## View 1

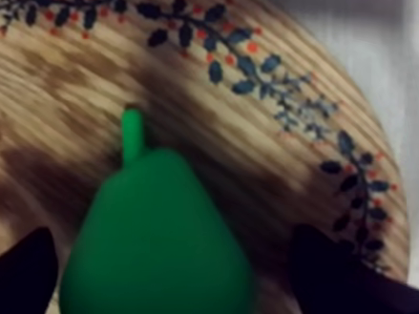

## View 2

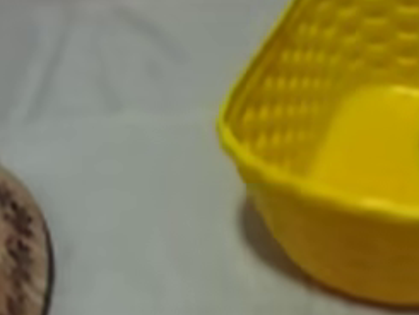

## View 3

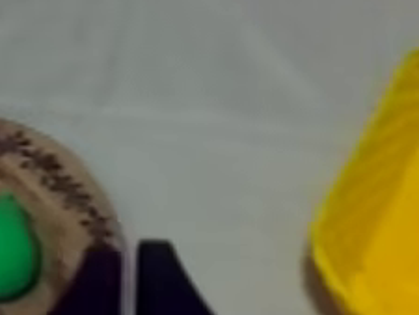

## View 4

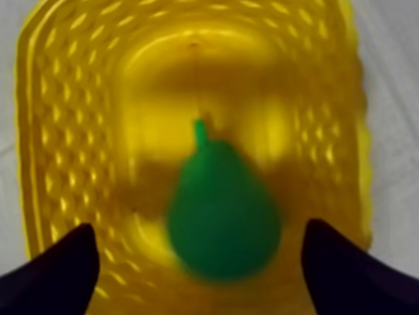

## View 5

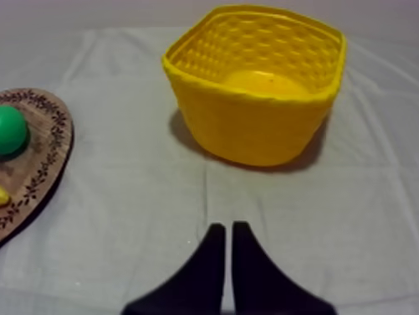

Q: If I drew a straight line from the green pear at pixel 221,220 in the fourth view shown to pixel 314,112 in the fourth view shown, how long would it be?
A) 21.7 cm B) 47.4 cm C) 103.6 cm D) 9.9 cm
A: D
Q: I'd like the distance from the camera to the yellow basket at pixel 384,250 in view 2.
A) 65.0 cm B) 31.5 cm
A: B
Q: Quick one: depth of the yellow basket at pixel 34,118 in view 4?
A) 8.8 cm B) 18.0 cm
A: B
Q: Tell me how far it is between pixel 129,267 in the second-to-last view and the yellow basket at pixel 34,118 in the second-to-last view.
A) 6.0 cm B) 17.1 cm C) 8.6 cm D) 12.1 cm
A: D
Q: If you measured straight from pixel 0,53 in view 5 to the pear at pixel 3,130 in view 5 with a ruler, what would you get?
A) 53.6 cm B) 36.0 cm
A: B
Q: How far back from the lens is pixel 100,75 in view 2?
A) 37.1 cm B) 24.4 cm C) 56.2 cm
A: C
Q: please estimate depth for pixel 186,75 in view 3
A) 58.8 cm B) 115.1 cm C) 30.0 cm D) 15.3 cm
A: A
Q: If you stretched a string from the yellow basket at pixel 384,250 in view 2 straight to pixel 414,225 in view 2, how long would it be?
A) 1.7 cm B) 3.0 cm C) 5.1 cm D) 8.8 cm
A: B
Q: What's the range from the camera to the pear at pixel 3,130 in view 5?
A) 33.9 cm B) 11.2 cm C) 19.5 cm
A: A
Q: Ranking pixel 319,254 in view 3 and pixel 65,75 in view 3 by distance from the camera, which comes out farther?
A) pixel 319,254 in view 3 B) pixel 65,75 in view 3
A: B
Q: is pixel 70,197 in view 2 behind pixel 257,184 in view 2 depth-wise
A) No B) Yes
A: B
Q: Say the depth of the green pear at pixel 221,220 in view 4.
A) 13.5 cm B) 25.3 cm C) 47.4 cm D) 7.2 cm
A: B
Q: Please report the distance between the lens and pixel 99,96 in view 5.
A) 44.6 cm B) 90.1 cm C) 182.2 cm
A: A
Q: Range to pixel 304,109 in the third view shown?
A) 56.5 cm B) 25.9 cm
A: A
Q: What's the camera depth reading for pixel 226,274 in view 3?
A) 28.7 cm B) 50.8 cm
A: B
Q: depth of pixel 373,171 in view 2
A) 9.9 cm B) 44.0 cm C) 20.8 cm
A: B
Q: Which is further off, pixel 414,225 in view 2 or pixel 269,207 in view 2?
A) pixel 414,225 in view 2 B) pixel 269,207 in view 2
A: B
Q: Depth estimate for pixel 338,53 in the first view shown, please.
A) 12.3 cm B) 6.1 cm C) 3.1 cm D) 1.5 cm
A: A
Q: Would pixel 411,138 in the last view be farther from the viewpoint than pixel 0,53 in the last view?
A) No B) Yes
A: A
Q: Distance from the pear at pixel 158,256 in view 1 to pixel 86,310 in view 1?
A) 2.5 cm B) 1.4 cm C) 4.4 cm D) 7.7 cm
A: A
